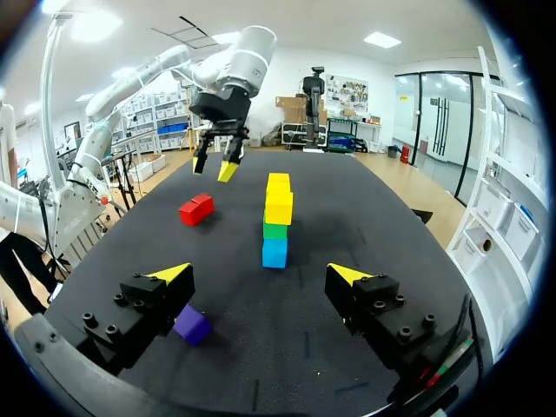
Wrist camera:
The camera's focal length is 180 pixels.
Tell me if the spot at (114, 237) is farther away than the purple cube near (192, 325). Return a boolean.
True

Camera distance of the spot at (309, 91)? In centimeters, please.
The spot at (309, 91) sits about 217.4 centimeters away.

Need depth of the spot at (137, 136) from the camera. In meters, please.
Looks like 2.510 meters.

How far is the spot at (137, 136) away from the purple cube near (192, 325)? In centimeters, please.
Somewhere around 346.9 centimeters.

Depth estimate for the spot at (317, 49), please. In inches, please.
The depth is 125.2 inches.

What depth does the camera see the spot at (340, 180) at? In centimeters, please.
Around 48.5 centimeters.

